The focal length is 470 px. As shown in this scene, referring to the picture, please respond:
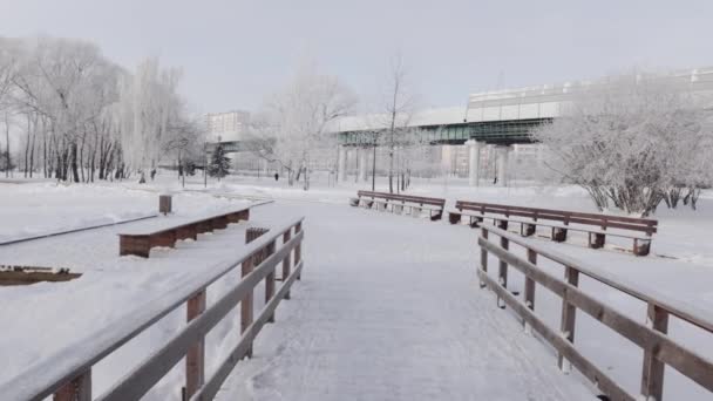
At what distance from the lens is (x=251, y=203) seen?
24.7 meters

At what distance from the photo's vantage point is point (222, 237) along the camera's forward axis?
12.8 m

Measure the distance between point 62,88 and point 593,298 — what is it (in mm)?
47231

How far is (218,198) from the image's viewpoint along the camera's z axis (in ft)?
89.3

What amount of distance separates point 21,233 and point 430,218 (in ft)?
44.6

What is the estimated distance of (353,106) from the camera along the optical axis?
4562cm

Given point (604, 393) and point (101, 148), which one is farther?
point (101, 148)

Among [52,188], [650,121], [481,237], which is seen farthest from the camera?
[52,188]

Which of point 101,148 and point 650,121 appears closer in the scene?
point 650,121

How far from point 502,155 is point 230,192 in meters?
39.4

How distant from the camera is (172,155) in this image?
53.0 metres

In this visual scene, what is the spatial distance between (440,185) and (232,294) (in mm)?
56876

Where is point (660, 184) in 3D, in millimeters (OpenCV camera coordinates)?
(16421, -854, 25594)

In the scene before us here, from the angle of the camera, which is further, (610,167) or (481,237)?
(610,167)

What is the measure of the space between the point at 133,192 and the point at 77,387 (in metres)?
32.2

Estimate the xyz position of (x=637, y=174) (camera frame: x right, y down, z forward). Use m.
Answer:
(15.49, -1.46, 26.16)

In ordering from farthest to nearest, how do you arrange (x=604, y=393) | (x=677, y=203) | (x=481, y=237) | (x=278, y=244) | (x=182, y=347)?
(x=677, y=203), (x=278, y=244), (x=481, y=237), (x=604, y=393), (x=182, y=347)

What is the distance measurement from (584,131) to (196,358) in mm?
28864

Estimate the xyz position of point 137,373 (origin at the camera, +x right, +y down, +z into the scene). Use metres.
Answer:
(-0.86, 0.68, 1.87)

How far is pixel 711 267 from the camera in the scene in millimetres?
10586

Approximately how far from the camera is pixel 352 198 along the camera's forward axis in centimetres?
2730

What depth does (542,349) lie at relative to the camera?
443cm

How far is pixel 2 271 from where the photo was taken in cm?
856
